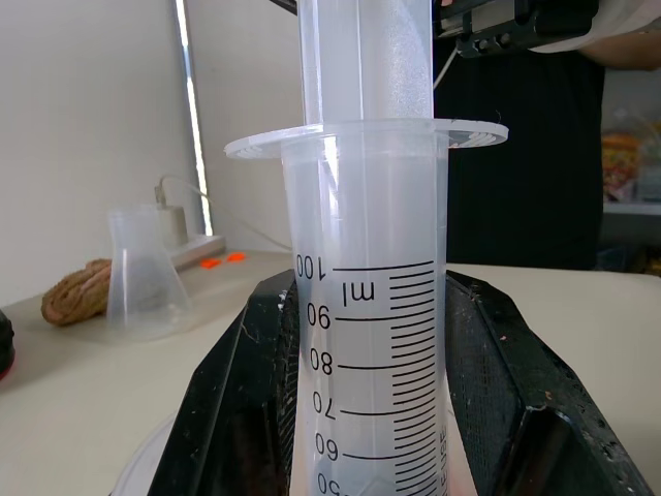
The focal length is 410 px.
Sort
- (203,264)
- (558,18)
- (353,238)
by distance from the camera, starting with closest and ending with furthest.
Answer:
(353,238)
(558,18)
(203,264)

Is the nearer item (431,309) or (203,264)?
(431,309)

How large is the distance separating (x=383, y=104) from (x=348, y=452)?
3.02 inches

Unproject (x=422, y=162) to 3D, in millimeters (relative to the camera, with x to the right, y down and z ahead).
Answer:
(19, -18, 85)

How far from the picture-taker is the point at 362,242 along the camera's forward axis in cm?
8.3

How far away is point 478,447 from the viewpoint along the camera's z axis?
0.239 ft

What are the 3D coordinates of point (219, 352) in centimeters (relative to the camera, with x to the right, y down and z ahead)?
(-1.9, 1.8, 6.9)

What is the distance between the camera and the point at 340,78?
87 mm

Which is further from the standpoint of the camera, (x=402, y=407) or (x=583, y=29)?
(x=583, y=29)

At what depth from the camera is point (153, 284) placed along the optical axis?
16.66 inches

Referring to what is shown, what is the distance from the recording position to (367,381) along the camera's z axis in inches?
3.41

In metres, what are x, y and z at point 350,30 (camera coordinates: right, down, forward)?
(0.004, -0.046, 0.085)

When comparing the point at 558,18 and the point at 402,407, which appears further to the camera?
the point at 558,18

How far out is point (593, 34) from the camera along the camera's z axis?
0.155 metres

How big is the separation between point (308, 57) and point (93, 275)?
47.1cm

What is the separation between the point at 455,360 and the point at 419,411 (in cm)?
1.5

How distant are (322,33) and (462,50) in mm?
86

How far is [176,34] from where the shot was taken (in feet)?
3.135

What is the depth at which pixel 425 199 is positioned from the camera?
0.085 metres

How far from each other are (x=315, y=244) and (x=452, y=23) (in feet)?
0.383

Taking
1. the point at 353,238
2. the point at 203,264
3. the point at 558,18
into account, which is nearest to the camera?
the point at 353,238

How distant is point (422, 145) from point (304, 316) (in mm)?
46

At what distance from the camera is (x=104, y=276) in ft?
1.535
